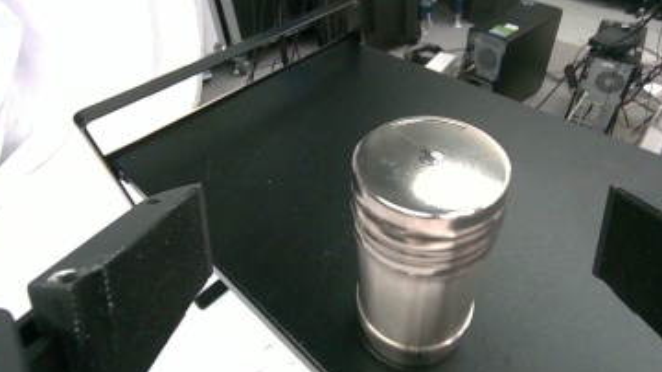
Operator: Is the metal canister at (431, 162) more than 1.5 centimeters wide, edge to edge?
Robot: yes
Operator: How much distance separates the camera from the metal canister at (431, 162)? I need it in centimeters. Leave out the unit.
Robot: 10.1
